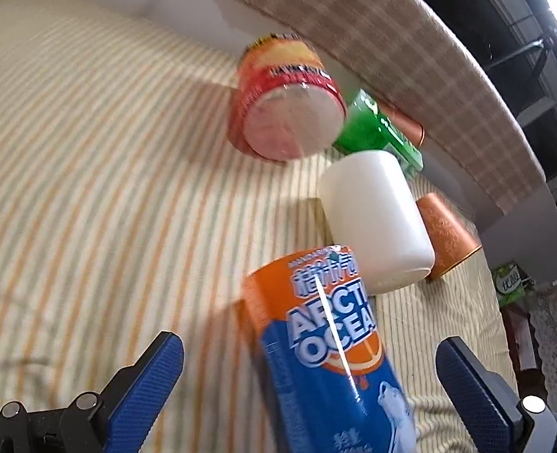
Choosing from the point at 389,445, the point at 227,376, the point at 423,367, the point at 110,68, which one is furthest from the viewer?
the point at 423,367

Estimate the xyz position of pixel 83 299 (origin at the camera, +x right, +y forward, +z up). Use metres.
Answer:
(-0.097, 0.128, -0.034)

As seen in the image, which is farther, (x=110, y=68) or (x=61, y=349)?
(x=110, y=68)

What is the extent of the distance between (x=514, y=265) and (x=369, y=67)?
0.745 metres

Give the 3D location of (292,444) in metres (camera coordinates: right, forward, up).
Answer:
(0.005, 0.123, -0.105)

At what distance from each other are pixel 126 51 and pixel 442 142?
1.442 feet

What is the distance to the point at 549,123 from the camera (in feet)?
3.551

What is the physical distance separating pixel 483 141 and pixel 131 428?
1.771 ft

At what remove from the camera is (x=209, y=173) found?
0.708 feet

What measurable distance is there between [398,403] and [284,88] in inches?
7.97

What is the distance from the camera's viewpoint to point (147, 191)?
180mm

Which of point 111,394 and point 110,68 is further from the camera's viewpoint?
point 110,68

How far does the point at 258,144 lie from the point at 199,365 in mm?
170

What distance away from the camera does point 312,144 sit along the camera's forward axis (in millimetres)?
253

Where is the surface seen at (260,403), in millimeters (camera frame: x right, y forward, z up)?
(-12, 150, -96)

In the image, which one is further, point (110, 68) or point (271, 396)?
point (110, 68)

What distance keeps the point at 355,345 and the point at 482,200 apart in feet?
1.830

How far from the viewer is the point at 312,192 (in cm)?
27.5

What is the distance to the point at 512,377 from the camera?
34.5 centimetres

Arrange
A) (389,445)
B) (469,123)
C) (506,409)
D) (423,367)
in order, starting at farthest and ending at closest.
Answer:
(469,123) > (423,367) > (389,445) > (506,409)

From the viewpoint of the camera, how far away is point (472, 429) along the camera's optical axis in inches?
2.51

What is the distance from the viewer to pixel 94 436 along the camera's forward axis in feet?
0.170

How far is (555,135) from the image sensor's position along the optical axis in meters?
1.127
